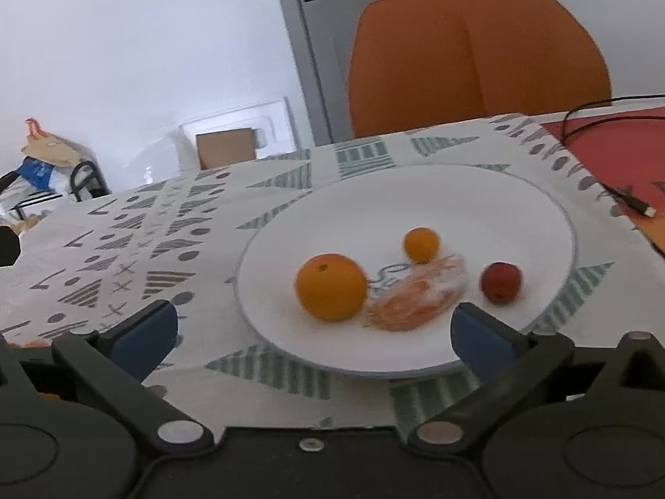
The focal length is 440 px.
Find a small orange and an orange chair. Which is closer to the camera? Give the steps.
Small orange: pixel (422, 245), depth ≈ 28.3 cm
Orange chair: pixel (476, 57), depth ≈ 73.0 cm
Depths: 28.3 < 73.0
Closer: small orange
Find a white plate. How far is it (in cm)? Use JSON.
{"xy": [417, 193], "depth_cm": 33.2}
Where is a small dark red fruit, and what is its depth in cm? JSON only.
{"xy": [500, 282], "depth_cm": 22.5}
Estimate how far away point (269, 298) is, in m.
0.262
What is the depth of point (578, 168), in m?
0.318
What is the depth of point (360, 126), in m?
0.692
